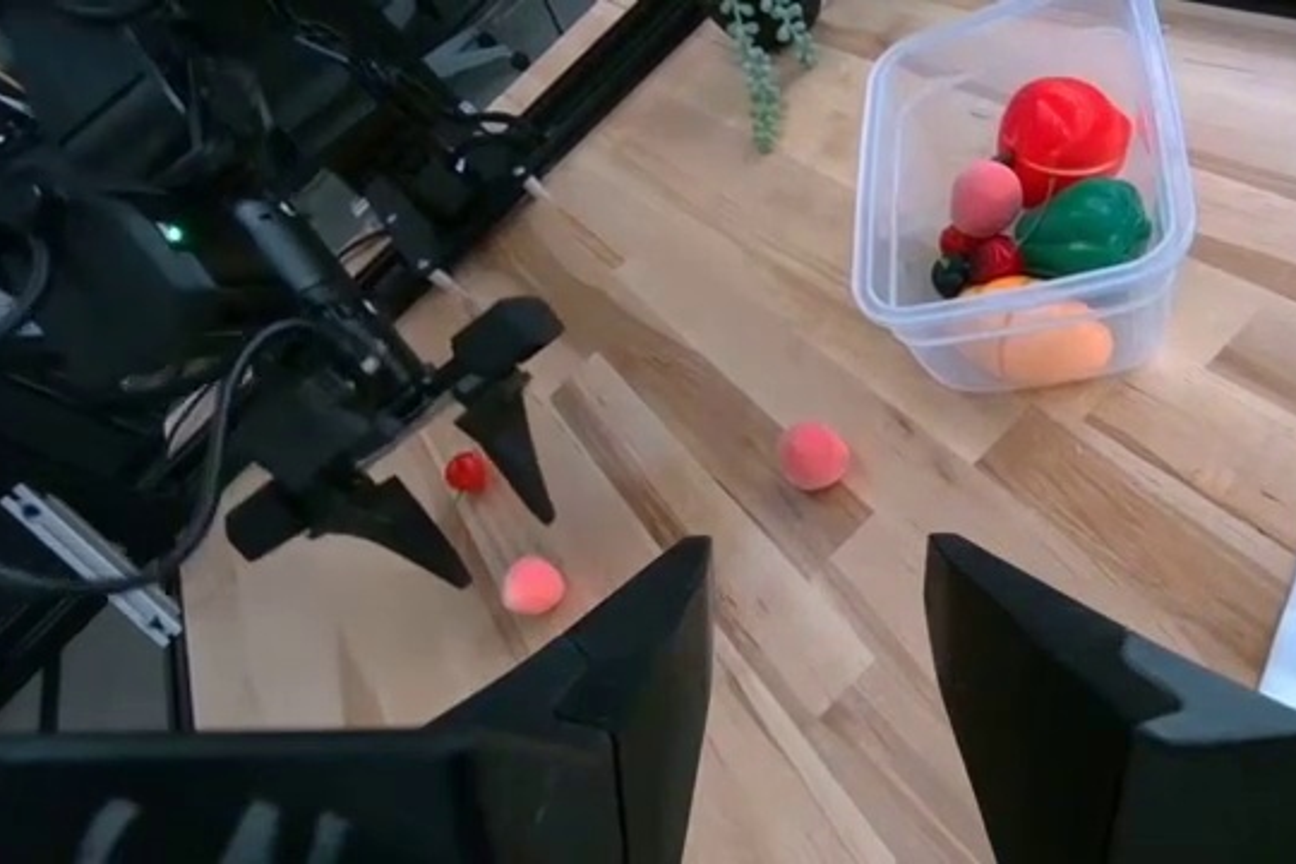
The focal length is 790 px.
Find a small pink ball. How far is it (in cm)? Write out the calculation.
Pixel: (814, 452)
Opposite edges: (781, 457), (848, 457)
Size in pixels = 848 - 781 = 67 px
Actual size: about 3.1 cm
Depth = focal length * actual size / size in pixels = 790 * 3.1 / 67 = 36.6 cm
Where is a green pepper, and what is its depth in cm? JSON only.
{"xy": [1086, 231], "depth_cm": 32.3}
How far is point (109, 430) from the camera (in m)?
0.625
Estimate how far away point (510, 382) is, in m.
0.388
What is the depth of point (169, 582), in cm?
61.6
